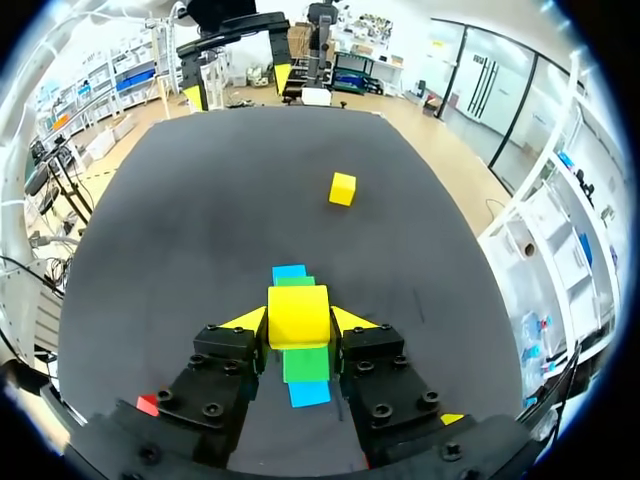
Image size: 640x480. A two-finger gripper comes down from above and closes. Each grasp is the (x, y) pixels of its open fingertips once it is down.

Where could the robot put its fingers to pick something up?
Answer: [[323, 189], [358, 197]]

